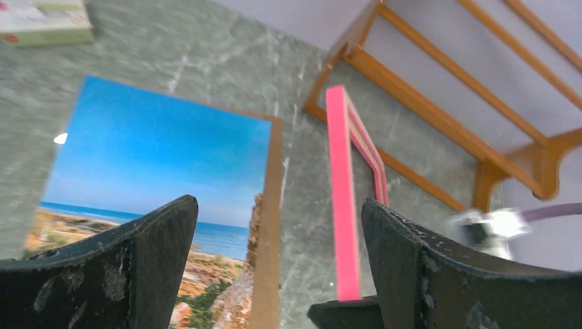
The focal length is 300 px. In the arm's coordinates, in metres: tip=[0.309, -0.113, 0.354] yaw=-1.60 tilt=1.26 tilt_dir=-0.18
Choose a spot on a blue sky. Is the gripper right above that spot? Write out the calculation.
Blue sky: at (156, 147)
Spot straight below the gripper: (189, 244)
Gap right in the image ~ -0.066 m
Gap up in the image ~ 0.143 m
Image right, in the arm's axes = (cos(yaw), sin(yaw)) = (cos(-1.60), sin(-1.60)) = (-0.029, -1.000)
Image up, in the arm's axes = (-sin(yaw), cos(yaw)) = (1.000, -0.029)
Move = gap right * image right + gap up * image up = -0.066 * (-0.029, -1.000) + 0.143 * (1.000, -0.029) = (0.145, 0.062) m
Goal = tip + move = (0.309, -0.113) + (0.145, 0.062) = (0.454, -0.051) m
Distance to move = sqrt(0.145**2 + 0.062**2) = 0.158 m
Lined up (within 0.02 m)? 0.158 >= 0.02, so no
